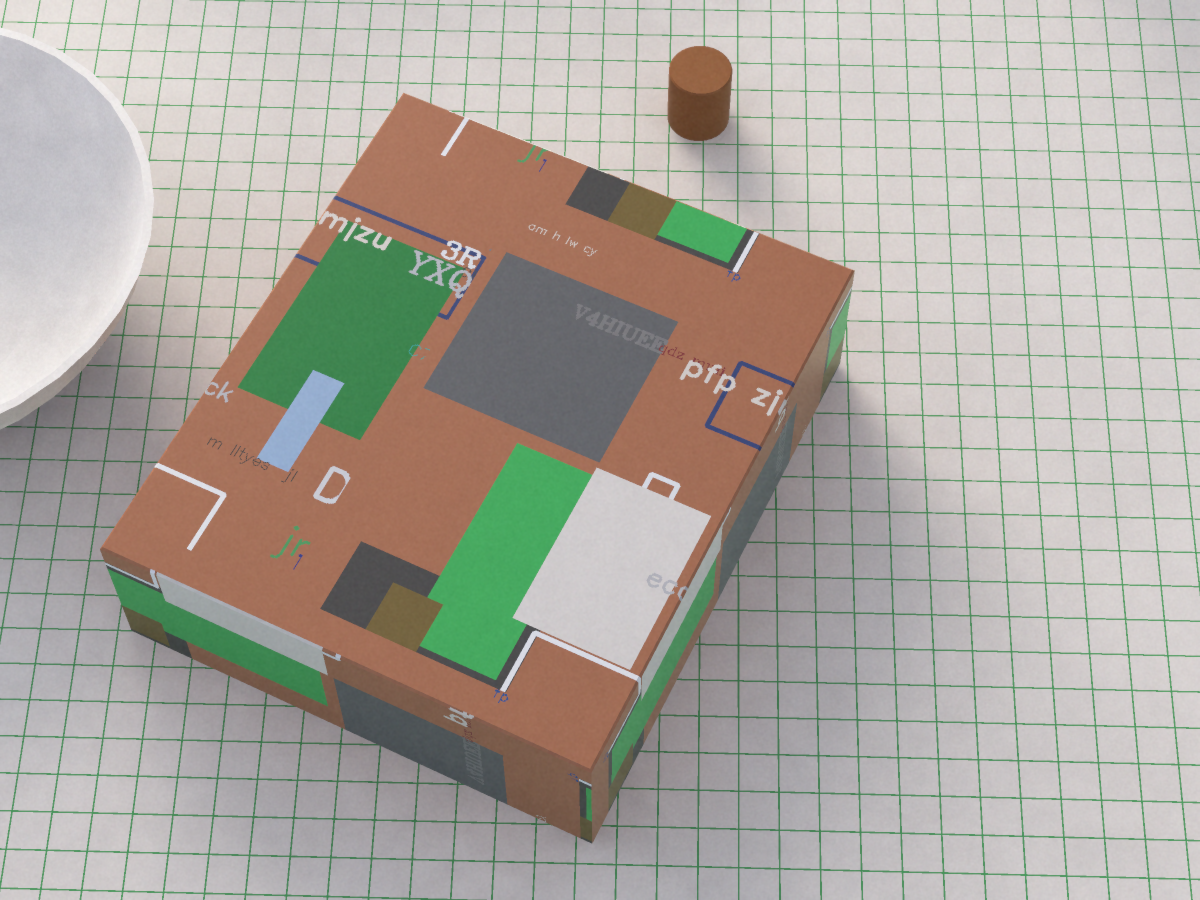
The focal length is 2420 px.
Input: what's the real distance the point at (780, 667) to the cylinder at (699, 93)
1: 21.8 cm
2: 61.5 cm
3: 103.3 cm
4: 36.6 cm
Output: 1: 21.8 cm
Input: What's the camera's distance to the cylinder at (699, 93)?
1: 56.3 cm
2: 36.2 cm
3: 87.6 cm
4: 23.3 cm
Output: 3: 87.6 cm
Input: Depth reading at the point at (254, 872)?
1: 161.4 cm
2: 75.8 cm
Output: 2: 75.8 cm
